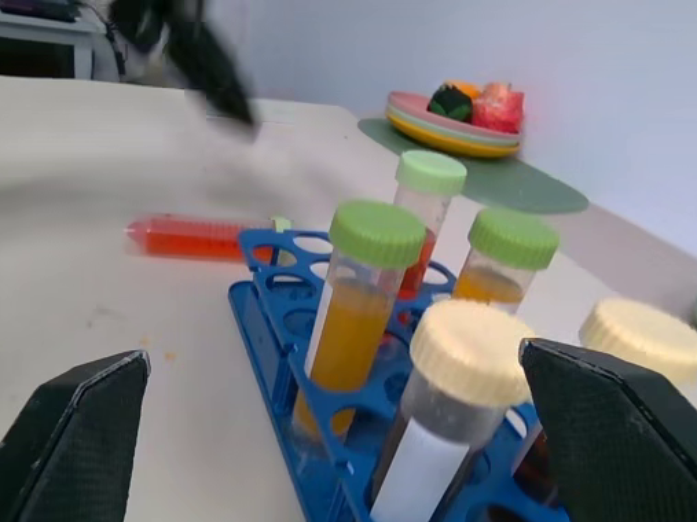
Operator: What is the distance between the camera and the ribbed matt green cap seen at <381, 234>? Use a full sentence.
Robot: The camera is separated from the ribbed matt green cap seen at <381, 234> by 18.6 cm.
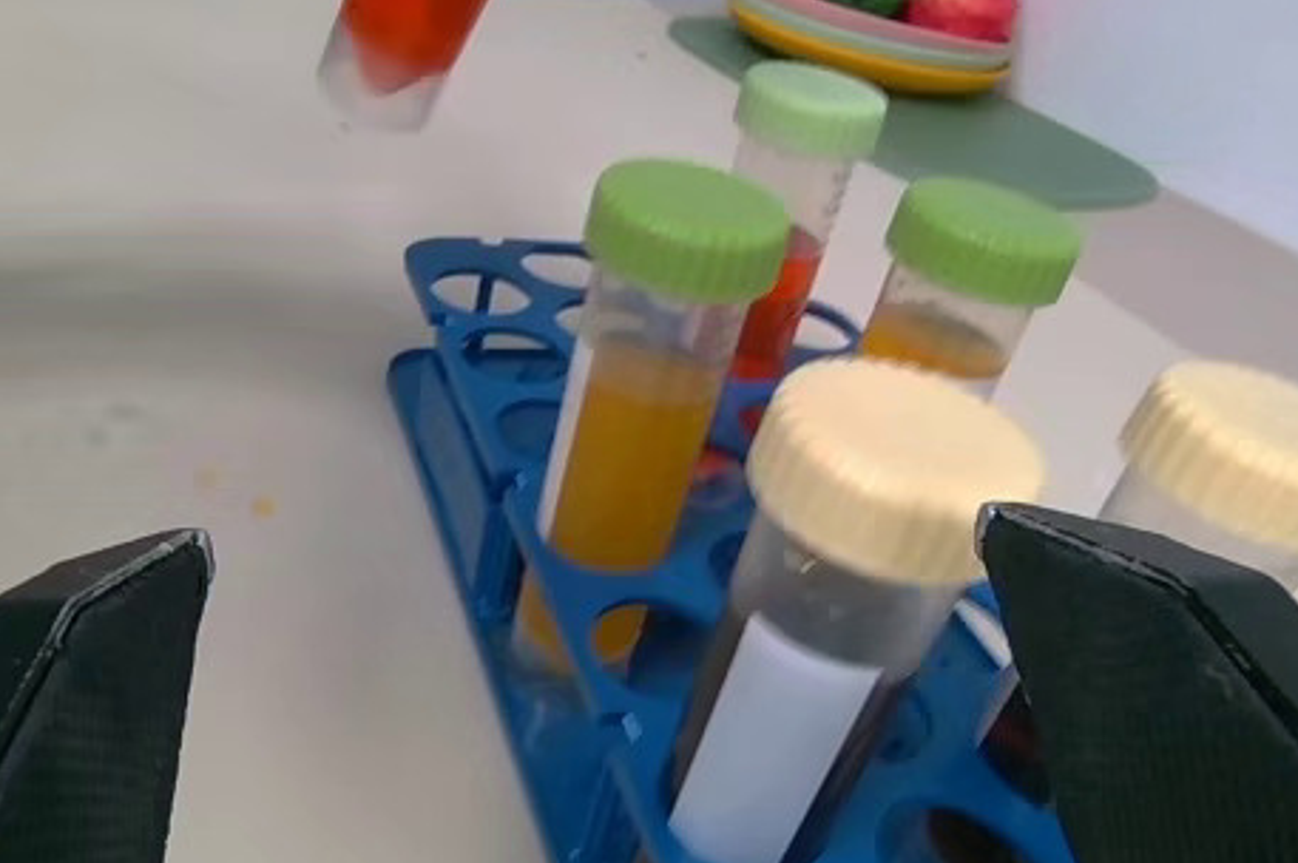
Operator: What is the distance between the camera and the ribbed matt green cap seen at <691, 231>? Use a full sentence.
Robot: The camera is separated from the ribbed matt green cap seen at <691, 231> by 17.9 cm.
